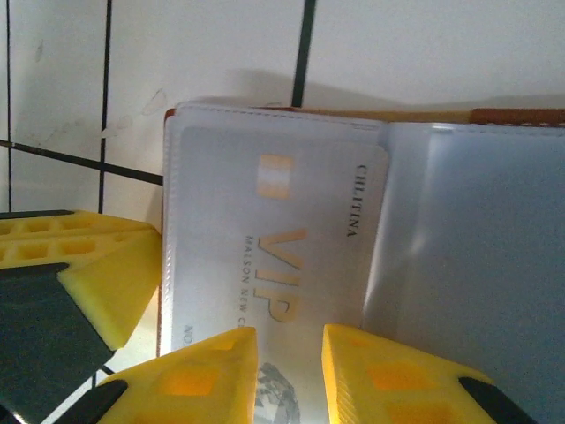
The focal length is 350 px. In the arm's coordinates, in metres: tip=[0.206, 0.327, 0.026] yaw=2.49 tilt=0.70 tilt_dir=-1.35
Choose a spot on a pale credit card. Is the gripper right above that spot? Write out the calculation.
Pale credit card: pixel (291, 238)
Going straight down, the gripper lands at: (291, 343)
Error right in the picture ~ 0.002 m
Error up in the picture ~ 0.029 m
Picture right, in the arm's axes = (cos(yaw), sin(yaw)) = (cos(2.49), sin(2.49)) = (-0.795, 0.606)
Picture up, in the arm's axes = (-sin(yaw), cos(yaw)) = (-0.606, -0.795)
Move = error right * picture right + error up * picture up = 0.002 * (-0.795, 0.606) + 0.029 * (-0.606, -0.795) = (-0.019, -0.022) m
Goal = tip + move = (0.206, 0.327) + (-0.019, -0.022) = (0.187, 0.305) m
Length of the move = sqrt((-0.019)**2 + (-0.022)**2) = 0.029 m
Lined up (within 0.02 m)? 0.029 >= 0.02, so no
